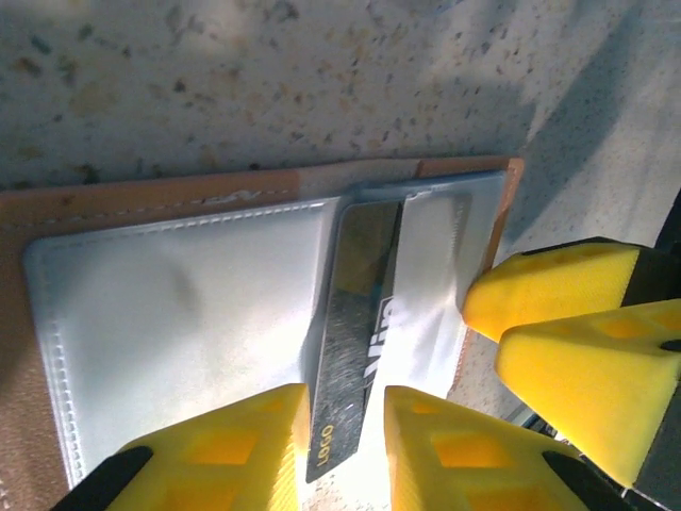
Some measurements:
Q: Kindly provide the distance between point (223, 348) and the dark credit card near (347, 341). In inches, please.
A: 1.4 in.
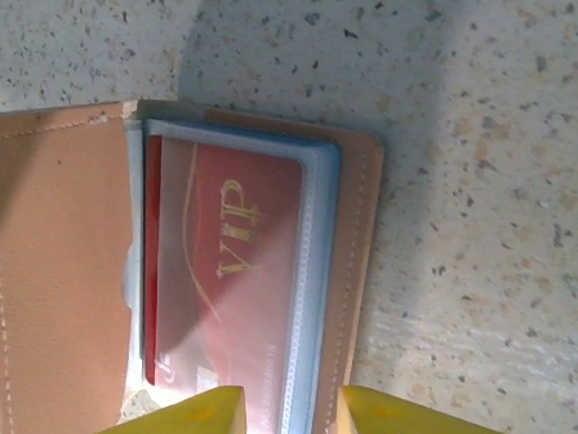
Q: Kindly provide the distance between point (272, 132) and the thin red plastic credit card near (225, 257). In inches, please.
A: 1.5 in.
